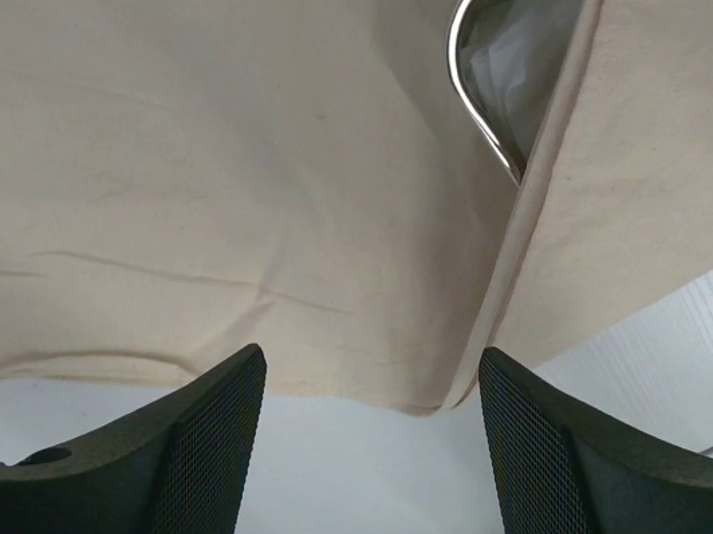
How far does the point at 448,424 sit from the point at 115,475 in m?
0.290

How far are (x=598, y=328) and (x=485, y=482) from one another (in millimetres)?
143

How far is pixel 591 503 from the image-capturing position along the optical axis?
0.234ft

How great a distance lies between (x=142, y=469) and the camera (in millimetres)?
73

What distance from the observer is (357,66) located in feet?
0.752

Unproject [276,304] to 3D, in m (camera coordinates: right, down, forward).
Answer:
(-0.043, 0.021, 0.286)

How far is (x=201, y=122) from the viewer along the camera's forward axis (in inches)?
9.45

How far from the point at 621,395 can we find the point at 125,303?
0.990 feet

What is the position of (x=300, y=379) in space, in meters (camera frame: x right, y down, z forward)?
(-0.033, 0.067, 0.311)

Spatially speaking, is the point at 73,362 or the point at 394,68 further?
the point at 73,362

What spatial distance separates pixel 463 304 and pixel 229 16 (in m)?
0.179

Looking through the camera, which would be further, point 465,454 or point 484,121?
point 465,454

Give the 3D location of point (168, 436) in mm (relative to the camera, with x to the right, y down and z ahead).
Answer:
(-30, 28, 84)

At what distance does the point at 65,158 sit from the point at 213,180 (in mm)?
68

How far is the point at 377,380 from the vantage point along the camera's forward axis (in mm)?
312

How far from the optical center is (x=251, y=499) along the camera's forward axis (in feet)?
1.188

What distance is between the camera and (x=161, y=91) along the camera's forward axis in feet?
0.767

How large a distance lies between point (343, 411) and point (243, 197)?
0.148 meters

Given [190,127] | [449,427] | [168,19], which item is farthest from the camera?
[449,427]

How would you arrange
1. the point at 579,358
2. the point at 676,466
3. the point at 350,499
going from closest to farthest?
the point at 676,466
the point at 579,358
the point at 350,499

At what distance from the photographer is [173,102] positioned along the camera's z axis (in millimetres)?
236

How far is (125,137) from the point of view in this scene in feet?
0.797

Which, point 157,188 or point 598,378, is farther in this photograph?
point 598,378
